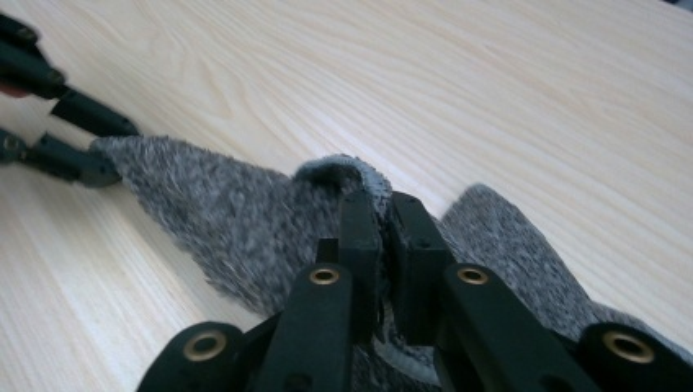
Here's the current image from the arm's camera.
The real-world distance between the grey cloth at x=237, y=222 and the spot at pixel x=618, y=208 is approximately 8.6 in.
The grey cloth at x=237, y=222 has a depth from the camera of 6.7 in.
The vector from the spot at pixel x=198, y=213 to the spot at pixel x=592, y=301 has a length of 8.0 in.
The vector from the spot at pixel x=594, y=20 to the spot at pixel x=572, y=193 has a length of 7.7 in.
